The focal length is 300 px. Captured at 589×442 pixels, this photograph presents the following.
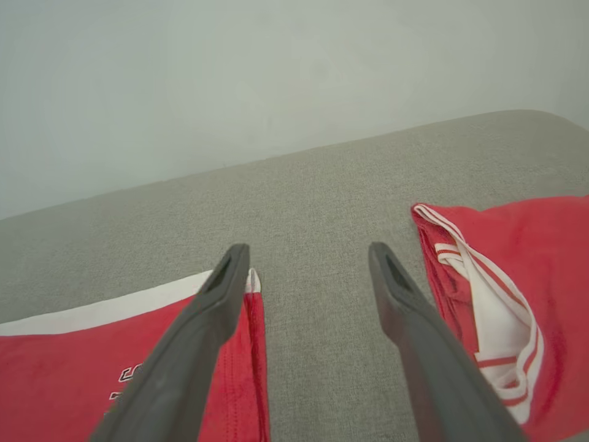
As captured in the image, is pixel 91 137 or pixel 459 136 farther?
pixel 91 137

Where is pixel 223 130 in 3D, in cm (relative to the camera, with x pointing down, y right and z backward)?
(-16.9, -13.2, -57.2)

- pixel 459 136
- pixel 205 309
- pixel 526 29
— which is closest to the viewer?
pixel 205 309

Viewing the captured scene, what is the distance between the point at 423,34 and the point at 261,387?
53.3 cm

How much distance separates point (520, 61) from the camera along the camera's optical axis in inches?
18.55

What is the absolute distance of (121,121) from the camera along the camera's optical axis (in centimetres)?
56.6

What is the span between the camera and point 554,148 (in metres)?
0.309

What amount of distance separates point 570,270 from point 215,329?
0.687ft

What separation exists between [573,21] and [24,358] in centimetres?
80.4

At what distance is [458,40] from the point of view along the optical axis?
46.0cm

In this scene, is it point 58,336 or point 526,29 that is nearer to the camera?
point 58,336

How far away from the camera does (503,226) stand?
0.205m

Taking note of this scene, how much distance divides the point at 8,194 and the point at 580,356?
946 millimetres

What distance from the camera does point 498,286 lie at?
170 millimetres

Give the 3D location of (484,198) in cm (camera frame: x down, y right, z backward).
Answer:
(-2.0, 17.4, -26.2)

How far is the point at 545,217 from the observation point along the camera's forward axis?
0.202 m

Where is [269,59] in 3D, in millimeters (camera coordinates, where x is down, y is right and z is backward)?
(-264, -40, -493)

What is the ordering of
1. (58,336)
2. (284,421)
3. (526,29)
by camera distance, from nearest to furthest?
(284,421) → (58,336) → (526,29)

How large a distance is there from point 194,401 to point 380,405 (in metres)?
0.142

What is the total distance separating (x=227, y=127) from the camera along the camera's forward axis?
1.872ft

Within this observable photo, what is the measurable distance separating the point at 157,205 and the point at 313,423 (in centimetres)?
31.4

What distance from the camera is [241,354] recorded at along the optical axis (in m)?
0.196

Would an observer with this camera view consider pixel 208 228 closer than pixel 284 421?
No
